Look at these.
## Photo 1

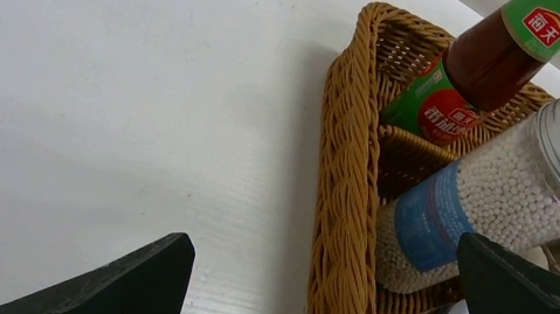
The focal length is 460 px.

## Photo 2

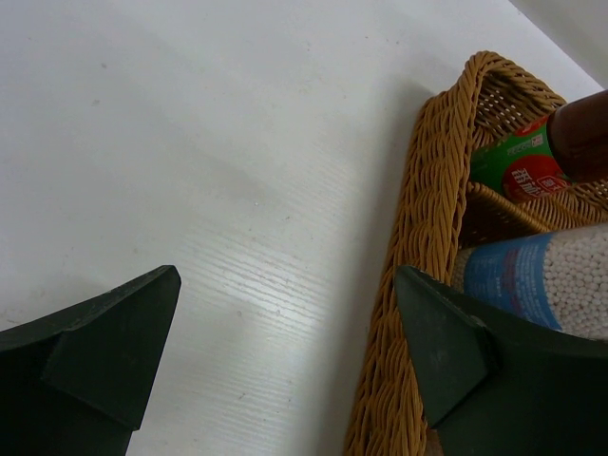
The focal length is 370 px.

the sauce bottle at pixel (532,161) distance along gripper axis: 11cm
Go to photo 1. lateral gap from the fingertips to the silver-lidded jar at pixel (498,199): right: 8cm
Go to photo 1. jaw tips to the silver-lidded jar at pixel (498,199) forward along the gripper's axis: 5cm
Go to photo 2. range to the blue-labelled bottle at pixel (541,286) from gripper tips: 14cm
